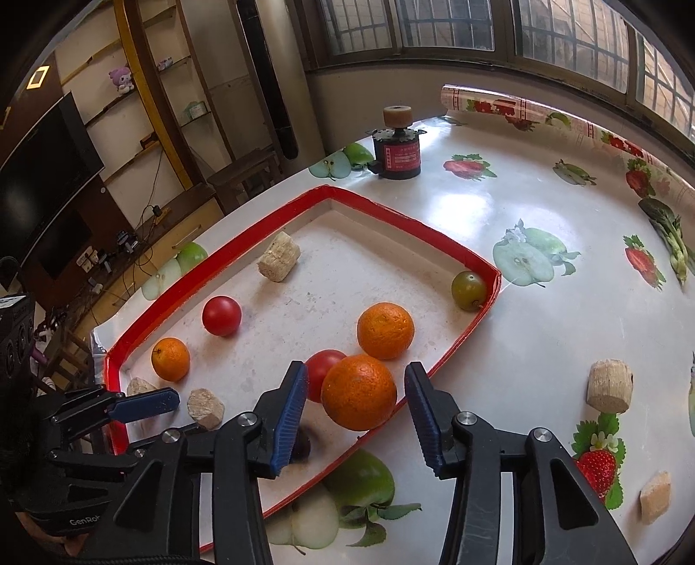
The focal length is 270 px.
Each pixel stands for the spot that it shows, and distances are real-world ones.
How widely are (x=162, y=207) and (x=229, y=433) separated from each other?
7.030 ft

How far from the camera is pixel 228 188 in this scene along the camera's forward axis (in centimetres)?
127.6

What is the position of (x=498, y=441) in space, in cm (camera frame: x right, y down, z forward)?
(4.4, 4.3, 6.4)

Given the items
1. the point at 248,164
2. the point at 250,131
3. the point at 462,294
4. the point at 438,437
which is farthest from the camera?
the point at 250,131

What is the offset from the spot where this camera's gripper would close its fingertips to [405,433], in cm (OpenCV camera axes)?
(2.8, 4.1, 1.1)

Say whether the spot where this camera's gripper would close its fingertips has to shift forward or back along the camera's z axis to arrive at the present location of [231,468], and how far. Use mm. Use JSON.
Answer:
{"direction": "back", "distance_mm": 74}

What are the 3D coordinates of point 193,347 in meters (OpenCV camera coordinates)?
(-0.140, 0.041, 0.199)

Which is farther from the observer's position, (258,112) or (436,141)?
(258,112)

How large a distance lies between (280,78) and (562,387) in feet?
6.337

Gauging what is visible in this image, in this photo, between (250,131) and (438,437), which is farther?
(250,131)

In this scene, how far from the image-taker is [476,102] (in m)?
0.334

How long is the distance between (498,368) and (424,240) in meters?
0.113

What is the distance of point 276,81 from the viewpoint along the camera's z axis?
1.221 metres

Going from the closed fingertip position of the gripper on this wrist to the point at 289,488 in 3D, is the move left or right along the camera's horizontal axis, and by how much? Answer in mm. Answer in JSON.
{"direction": "left", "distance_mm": 39}

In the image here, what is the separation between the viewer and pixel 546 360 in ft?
0.478

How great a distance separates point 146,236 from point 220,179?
2.220ft

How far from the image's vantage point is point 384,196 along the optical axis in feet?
0.947

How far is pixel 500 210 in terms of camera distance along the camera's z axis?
0.245 m

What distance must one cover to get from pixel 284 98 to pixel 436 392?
189.6cm

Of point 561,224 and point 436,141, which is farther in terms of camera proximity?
point 436,141

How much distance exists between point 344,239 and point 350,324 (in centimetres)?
9.4

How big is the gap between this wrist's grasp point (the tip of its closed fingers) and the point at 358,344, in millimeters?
50

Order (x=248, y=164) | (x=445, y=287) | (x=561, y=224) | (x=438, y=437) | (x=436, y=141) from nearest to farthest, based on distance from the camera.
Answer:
(x=438, y=437)
(x=445, y=287)
(x=561, y=224)
(x=436, y=141)
(x=248, y=164)

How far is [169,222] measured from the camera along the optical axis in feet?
4.444

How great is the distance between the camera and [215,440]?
66 mm

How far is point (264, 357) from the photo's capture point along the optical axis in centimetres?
18.3

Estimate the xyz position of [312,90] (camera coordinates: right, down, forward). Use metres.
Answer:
(-0.321, -1.579, 1.551)
